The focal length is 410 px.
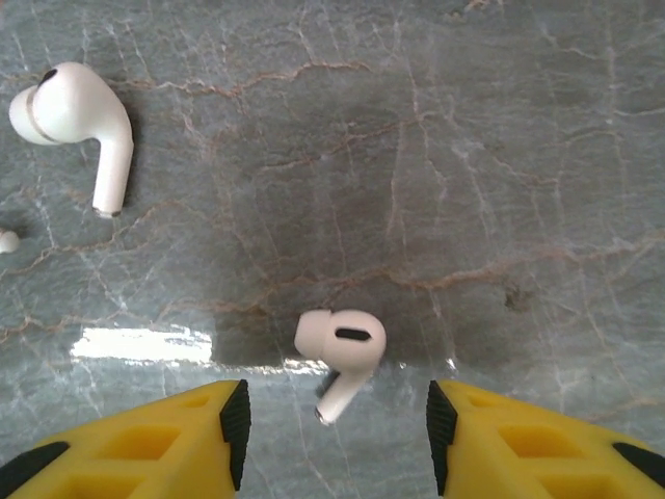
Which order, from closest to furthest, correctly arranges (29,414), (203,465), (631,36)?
(203,465) → (631,36) → (29,414)

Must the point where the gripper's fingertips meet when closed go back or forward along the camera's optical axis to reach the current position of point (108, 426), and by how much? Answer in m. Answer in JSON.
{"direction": "back", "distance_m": 0.026}

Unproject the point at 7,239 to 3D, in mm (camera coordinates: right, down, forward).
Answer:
(-79, -2, 97)

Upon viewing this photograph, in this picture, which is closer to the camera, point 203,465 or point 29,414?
point 203,465

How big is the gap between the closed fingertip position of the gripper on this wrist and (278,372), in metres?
0.024

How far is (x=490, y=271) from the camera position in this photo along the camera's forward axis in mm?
104

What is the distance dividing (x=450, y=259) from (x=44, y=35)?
10.9cm

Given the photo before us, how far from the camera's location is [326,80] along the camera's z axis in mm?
93

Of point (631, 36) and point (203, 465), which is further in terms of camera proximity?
point (631, 36)

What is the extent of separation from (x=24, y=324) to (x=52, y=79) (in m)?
0.067

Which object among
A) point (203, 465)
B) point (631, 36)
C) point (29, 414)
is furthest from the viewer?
point (29, 414)

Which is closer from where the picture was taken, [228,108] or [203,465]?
[203,465]

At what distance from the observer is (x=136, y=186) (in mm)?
99

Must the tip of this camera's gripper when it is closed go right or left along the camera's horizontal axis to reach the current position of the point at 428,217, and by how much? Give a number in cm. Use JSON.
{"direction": "right", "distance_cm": 2.2}

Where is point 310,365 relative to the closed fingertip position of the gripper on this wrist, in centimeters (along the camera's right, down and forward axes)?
(-0.8, -0.3, 1.7)

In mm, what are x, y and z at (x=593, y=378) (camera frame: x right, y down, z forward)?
(71, 37, 112)

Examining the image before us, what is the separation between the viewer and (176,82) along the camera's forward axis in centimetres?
9.3

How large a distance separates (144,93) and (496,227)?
90mm

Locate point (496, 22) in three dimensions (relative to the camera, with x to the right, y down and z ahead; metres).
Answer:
(0.036, -0.050, 0.091)

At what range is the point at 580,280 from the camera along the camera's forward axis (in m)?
0.105

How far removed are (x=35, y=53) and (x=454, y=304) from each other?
0.383ft

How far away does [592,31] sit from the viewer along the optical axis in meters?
0.091

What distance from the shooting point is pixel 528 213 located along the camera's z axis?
0.101 m

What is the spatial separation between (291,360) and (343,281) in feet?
0.087

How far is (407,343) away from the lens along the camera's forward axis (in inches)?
4.30

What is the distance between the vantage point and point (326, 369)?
11.1 centimetres

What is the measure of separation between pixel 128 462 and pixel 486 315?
0.283ft
